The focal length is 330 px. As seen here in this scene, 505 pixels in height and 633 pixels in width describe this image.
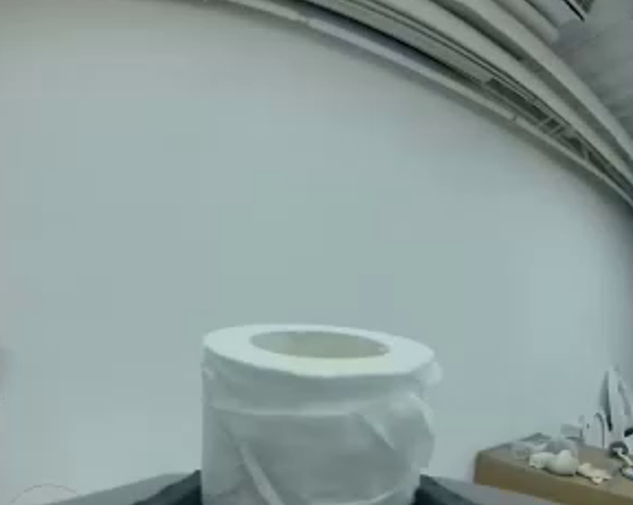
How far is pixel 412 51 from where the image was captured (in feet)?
5.375

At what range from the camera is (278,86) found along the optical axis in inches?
50.39

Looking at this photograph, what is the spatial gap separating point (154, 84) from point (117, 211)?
0.490m

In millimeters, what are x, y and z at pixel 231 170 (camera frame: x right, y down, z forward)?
(-286, -285, 1123)

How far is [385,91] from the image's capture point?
151.5 cm

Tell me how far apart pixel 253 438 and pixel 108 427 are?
1.026 meters

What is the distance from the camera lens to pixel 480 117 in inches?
70.84

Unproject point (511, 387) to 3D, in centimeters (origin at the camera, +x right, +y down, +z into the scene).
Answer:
(99.5, 65.8, 143.9)

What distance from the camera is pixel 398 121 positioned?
4.920 ft

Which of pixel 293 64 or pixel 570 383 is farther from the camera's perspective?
pixel 570 383

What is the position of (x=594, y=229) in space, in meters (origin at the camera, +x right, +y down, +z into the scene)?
(2.211, -0.266, 2.219)

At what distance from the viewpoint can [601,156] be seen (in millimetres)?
2107

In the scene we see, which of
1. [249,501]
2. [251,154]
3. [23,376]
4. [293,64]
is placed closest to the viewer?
[249,501]

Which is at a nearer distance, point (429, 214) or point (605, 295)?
point (429, 214)

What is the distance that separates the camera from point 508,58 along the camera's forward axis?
1407 millimetres

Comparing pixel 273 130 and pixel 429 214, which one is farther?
pixel 429 214

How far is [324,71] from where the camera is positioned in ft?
4.573

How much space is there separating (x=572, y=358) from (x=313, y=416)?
2.433 m

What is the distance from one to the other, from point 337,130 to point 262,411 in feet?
4.526

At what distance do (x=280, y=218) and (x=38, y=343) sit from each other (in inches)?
33.63

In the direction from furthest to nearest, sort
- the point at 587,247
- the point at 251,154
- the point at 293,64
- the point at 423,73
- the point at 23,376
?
the point at 587,247 > the point at 423,73 > the point at 293,64 > the point at 251,154 > the point at 23,376

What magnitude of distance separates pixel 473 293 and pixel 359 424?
5.131 ft

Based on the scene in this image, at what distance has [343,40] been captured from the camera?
4.897 ft
